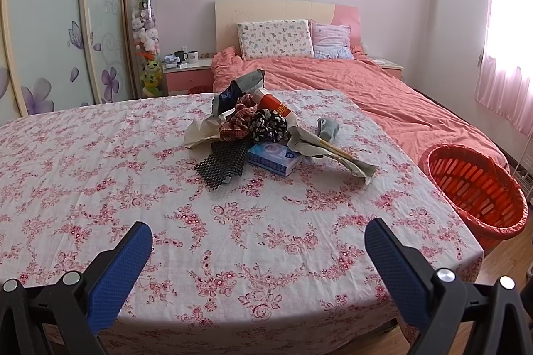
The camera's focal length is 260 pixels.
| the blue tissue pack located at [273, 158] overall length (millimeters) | 77 |
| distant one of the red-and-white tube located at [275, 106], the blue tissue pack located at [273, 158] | red-and-white tube |
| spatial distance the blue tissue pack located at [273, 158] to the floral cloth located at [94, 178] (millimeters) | 292 |
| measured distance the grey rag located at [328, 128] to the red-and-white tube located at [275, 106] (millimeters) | 99 |
